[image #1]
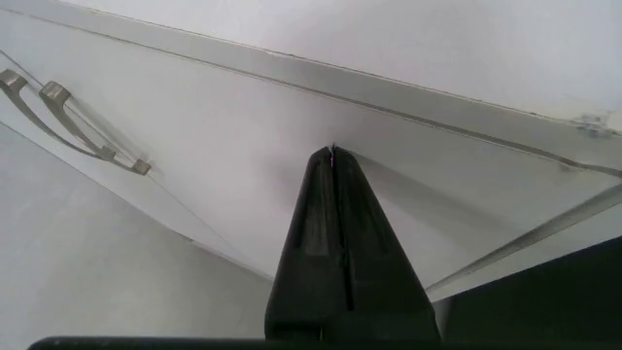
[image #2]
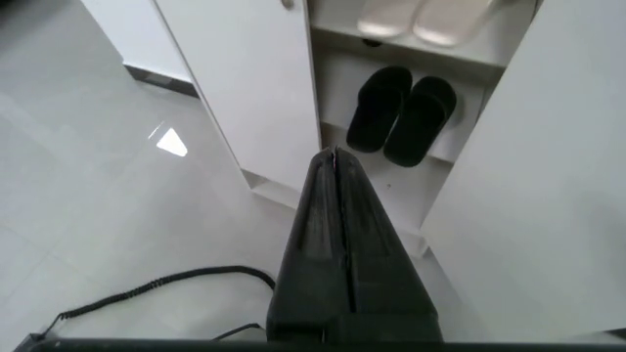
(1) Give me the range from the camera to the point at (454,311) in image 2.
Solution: I'd estimate 75.2 centimeters.
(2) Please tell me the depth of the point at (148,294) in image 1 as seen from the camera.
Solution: 80.7 centimeters from the camera.
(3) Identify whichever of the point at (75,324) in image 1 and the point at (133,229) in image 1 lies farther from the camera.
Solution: The point at (133,229) in image 1, by depth.
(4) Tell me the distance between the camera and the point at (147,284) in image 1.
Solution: Somewhere near 81.7 centimeters.
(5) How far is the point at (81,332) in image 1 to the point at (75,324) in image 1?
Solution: approx 2.4 centimeters
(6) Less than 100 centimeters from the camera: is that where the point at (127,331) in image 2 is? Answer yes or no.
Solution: Yes.
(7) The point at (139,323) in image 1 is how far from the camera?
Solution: The depth is 77.5 centimeters.
